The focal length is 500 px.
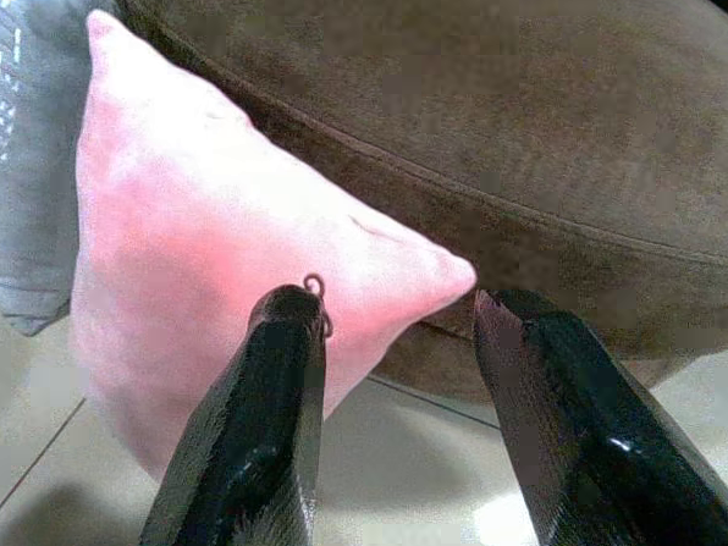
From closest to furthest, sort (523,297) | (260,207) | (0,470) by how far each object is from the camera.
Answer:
(523,297) → (260,207) → (0,470)

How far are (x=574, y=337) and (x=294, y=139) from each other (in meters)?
0.270

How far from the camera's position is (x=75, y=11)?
1.229 ft

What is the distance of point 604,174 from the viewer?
286mm

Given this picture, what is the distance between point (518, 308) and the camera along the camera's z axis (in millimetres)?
84

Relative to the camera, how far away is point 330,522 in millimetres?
516

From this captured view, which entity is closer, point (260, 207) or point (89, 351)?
point (260, 207)

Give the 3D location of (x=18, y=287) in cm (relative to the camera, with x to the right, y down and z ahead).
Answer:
(-38.6, 1.6, 54.8)

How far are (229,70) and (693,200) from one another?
0.299 meters

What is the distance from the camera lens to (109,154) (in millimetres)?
295

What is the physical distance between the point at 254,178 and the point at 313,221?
4.2 cm

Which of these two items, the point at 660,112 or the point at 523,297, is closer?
the point at 523,297

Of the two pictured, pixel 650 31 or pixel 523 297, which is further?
pixel 650 31

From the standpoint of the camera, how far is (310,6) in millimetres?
306

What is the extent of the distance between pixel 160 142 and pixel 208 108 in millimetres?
34

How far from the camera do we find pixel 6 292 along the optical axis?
1.785 feet

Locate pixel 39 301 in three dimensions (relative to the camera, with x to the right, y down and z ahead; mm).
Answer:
(-372, 32, 562)

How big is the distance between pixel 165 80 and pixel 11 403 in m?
0.425

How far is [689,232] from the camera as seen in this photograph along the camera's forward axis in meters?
0.297

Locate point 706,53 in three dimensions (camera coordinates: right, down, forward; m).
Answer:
(0.229, -0.147, 0.327)

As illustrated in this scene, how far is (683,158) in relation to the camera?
290 mm

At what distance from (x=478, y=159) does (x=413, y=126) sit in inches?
1.69

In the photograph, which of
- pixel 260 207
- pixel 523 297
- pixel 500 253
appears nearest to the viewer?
pixel 523 297
